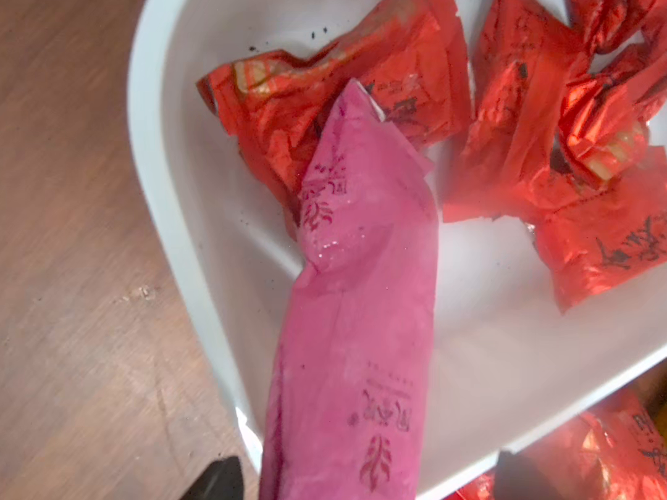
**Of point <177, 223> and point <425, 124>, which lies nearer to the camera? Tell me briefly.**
That would be point <177, 223>.

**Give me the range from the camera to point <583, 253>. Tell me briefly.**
Roughly 6.5 inches.

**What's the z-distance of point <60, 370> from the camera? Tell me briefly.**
The camera is 6.3 inches from point <60, 370>.

